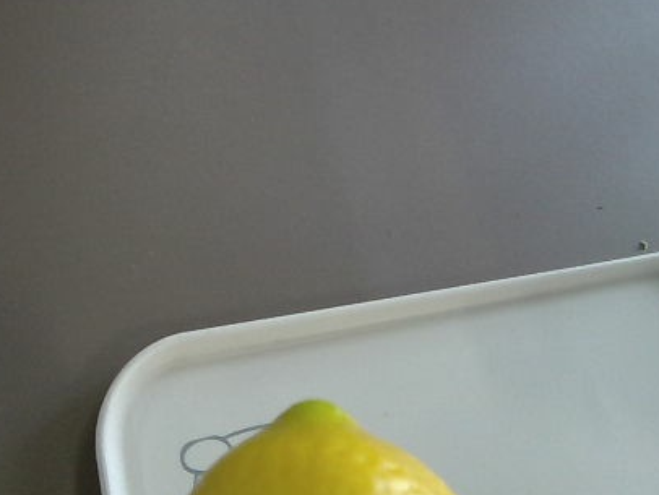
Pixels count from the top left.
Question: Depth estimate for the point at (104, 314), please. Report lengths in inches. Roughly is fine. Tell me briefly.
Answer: The distance from the camera to the point at (104, 314) is 10in.

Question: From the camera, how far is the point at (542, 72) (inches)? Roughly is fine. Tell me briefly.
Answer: Seen from the camera, the point at (542, 72) lies at a depth of 15in.

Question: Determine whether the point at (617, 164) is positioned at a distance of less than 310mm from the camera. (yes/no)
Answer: No

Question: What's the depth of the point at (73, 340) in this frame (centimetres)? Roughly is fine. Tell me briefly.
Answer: Looking through the camera, the point at (73, 340) is about 25cm away.

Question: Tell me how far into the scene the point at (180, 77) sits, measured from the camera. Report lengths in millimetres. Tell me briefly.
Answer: The estimated depth of the point at (180, 77) from the camera is 298mm.

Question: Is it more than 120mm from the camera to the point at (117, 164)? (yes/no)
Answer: Yes

